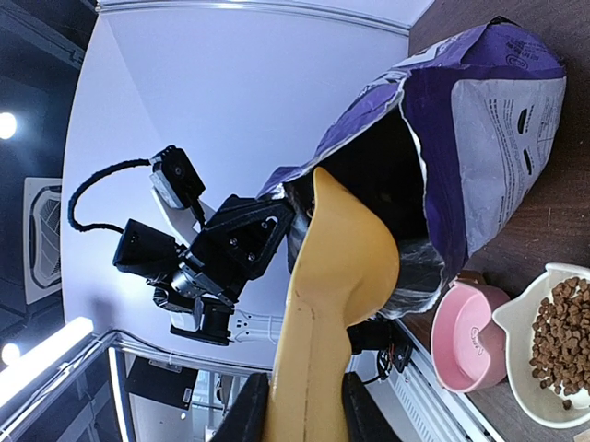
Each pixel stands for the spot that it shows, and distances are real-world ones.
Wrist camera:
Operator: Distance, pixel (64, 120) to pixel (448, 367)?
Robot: 121 inches
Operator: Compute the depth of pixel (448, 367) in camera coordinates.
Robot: 13 inches
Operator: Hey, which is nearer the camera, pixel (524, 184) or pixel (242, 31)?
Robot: Pixel (524, 184)
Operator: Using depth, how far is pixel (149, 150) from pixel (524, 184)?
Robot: 32 inches
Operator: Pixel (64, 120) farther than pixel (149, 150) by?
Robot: 54 inches
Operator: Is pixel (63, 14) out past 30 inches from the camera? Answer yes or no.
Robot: Yes
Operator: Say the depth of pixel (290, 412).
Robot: 3 inches
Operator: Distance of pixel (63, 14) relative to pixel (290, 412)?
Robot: 124 inches
